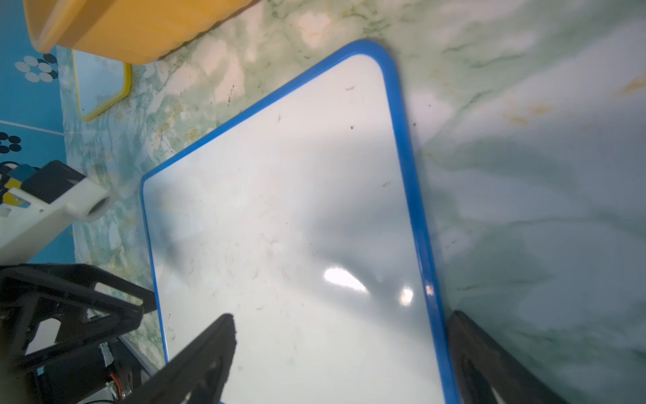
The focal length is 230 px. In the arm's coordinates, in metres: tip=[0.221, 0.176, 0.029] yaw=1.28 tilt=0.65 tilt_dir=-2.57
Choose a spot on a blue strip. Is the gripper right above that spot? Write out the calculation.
Blue strip: at (364, 46)
Going straight down, the gripper lands at: (358, 300)
Offset right in the picture ≈ 0.002 m
Offset up in the picture ≈ 0.116 m
Picture right, in the arm's axes = (cos(yaw), sin(yaw)) = (cos(1.28), sin(1.28)) = (0.287, 0.958)
Picture up, in the arm's axes = (-sin(yaw), cos(yaw)) = (-0.958, 0.287)
Move = offset right · picture right + offset up · picture up = 0.002 · (0.287, 0.958) + 0.116 · (-0.958, 0.287) = (-0.111, 0.035) m
Target = tip + move = (0.221, 0.176) + (-0.111, 0.035) = (0.110, 0.211) m
Distance to move = √((-0.111)² + 0.035²) = 0.116 m
Lined up (within 0.02 m)? 0.116 ≥ 0.02, so no
